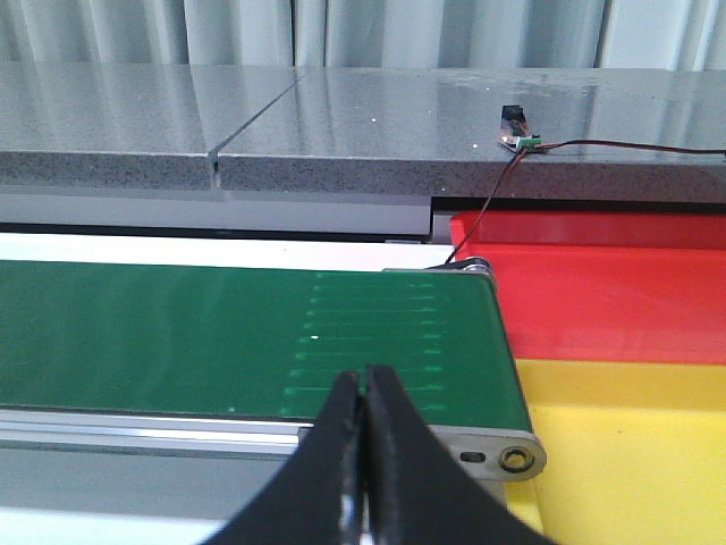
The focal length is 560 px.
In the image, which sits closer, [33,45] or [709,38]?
[709,38]

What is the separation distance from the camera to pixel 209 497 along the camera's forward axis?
31.0cm

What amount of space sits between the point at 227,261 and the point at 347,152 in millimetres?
165

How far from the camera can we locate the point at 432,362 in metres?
0.303

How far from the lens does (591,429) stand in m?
0.351

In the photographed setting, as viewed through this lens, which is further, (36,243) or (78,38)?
(78,38)

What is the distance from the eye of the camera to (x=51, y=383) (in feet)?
0.954

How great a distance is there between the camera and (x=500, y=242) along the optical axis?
58.2 cm

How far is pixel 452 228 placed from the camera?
56.2 centimetres

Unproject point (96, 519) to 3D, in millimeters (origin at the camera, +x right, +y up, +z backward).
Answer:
(-139, -138, -299)

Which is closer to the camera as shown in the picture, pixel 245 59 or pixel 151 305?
pixel 151 305

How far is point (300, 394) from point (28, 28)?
1318mm

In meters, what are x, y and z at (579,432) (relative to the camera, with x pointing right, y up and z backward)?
(0.136, -0.107, -0.349)

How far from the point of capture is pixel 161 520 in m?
0.298

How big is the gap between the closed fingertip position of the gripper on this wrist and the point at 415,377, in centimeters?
18.0

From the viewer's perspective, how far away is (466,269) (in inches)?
15.76

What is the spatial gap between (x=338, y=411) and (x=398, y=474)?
20mm

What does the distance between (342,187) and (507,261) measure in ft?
0.595

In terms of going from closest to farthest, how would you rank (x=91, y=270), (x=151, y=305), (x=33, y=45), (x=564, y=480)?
1. (x=564, y=480)
2. (x=151, y=305)
3. (x=91, y=270)
4. (x=33, y=45)

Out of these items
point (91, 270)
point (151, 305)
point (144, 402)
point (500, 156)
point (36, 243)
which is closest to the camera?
point (144, 402)

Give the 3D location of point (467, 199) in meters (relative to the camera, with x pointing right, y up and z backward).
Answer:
(0.111, 0.062, -0.572)

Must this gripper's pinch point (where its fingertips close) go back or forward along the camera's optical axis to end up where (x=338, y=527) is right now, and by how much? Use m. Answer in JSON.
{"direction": "back", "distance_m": 0.053}

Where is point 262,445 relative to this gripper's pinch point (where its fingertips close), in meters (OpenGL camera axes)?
(-0.050, -0.058, -0.155)

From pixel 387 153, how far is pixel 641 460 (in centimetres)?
35.2

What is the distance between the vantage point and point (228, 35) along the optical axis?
122.9 cm

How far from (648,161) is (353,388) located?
527 mm

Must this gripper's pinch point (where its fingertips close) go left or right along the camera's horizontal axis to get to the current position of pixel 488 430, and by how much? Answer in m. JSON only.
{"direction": "right", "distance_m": 0.056}
